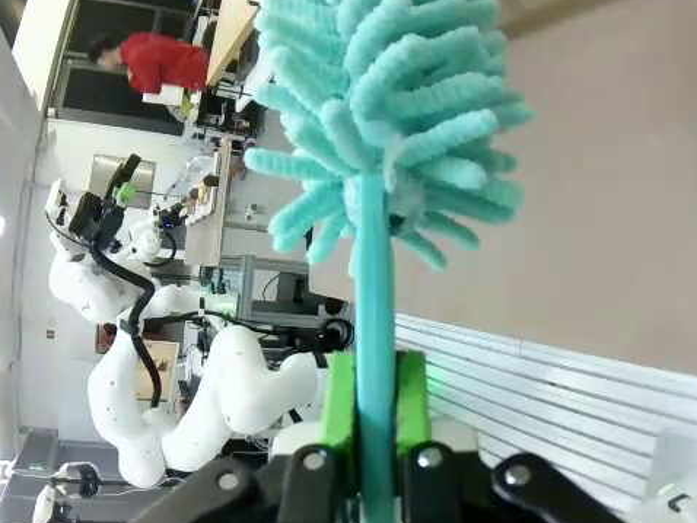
closer to viewer the surface at <143, 239> vs the fluffy teal duster at <384, 92>: fluffy teal duster at <384, 92>
distance from the surface at <642, 392> to the fluffy teal duster at <384, 92> (centimetres): 62.9
extra camera distance the surface at <99, 232> compared to the surface at <684, 335> (centimetres): 44.6
the surface at <581, 98> camera range (centimetres): 56.6
distance the surface at <99, 232> to the surface at <143, 239> (centimetres): 176.0
Distance (the surface at <187, 389>, the surface at <384, 193>) (centimetres): 325.7
distance from camera to the surface at <187, 389> (centimetres): 312.3
